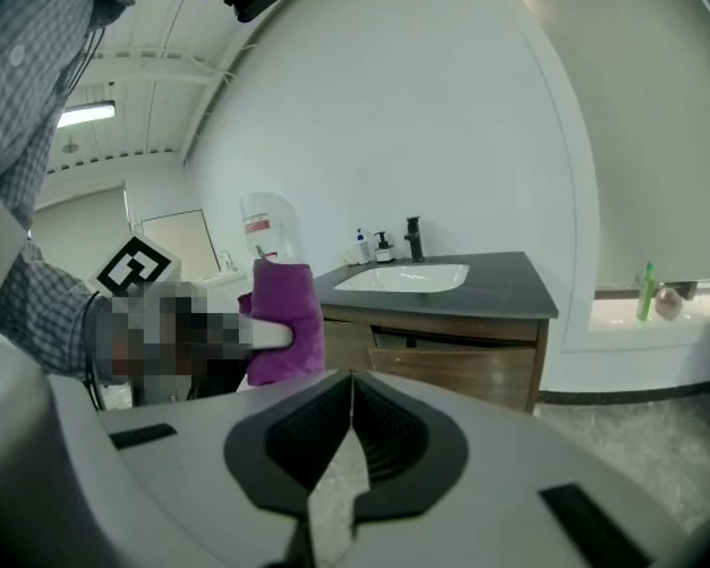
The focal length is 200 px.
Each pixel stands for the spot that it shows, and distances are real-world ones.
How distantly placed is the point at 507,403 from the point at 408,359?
0.870 ft

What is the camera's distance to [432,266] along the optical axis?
72.0 cm

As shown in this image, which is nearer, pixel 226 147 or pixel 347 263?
pixel 347 263

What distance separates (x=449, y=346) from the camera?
41.7 cm

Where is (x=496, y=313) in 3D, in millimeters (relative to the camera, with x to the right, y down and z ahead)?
(259, 57, 321)

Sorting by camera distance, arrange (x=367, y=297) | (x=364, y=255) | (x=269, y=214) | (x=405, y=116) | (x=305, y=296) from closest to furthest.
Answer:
(x=305, y=296) < (x=367, y=297) < (x=405, y=116) < (x=364, y=255) < (x=269, y=214)

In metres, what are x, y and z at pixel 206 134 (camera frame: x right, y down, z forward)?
(-1.828, -1.831, 1.704)

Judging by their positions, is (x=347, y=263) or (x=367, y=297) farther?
(x=347, y=263)

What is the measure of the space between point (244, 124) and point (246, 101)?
0.216m

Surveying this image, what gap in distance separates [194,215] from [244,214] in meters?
2.065

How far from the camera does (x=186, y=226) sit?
2.288 metres

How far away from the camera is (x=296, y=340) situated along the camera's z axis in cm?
19.6

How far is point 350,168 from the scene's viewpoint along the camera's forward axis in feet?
2.967

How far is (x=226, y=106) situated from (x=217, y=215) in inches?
49.77

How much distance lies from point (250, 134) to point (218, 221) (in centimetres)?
126.4

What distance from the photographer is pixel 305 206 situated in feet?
3.833

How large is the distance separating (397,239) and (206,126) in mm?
2776

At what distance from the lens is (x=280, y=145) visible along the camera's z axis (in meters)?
1.110

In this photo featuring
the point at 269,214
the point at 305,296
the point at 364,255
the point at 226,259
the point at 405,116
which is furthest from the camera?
the point at 226,259

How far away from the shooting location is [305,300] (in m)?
0.193

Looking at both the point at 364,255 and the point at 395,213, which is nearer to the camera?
the point at 395,213

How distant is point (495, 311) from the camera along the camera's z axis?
330 millimetres

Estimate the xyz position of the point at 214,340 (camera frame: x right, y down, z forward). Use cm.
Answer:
(-12.4, 5.1, 15.1)
